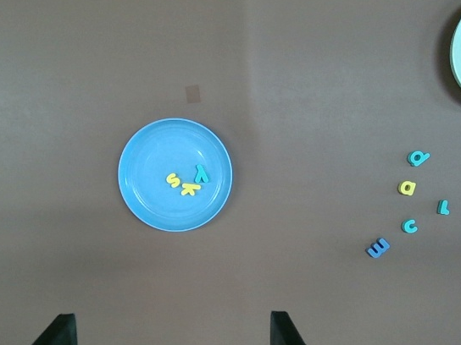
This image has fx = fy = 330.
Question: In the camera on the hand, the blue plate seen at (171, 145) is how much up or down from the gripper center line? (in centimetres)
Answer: up 11 cm

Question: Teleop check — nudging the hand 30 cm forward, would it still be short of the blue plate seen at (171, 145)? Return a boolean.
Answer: true

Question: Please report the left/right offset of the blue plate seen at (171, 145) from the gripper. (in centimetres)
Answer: left 3 cm

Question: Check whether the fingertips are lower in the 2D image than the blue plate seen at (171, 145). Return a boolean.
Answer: true

